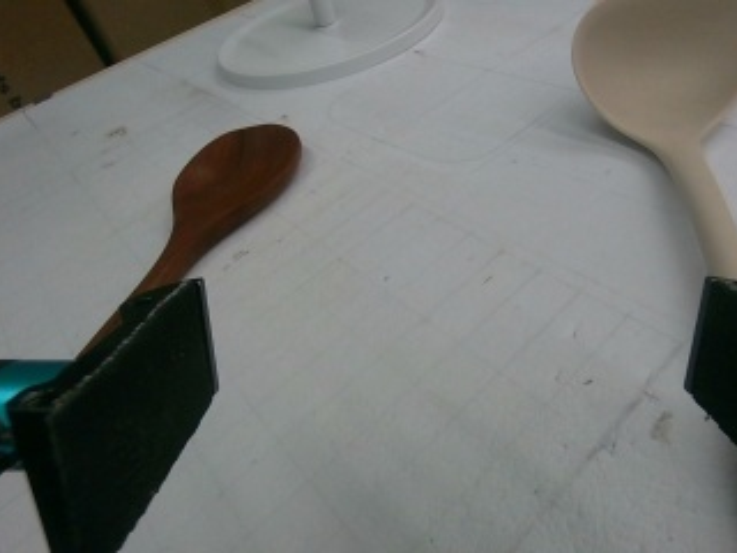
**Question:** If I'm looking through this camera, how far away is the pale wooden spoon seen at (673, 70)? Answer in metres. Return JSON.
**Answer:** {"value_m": 0.237}

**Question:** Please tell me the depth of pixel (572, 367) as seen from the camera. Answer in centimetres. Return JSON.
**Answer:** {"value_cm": 16.8}

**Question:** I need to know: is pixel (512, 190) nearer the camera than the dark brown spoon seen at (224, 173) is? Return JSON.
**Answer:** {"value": true}

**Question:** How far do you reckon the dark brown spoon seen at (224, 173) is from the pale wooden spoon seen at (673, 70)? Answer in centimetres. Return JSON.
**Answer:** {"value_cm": 25.2}

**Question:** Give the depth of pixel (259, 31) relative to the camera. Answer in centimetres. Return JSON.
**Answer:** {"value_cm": 49.3}

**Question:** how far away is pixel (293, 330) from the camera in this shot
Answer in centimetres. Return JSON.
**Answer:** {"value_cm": 21.4}

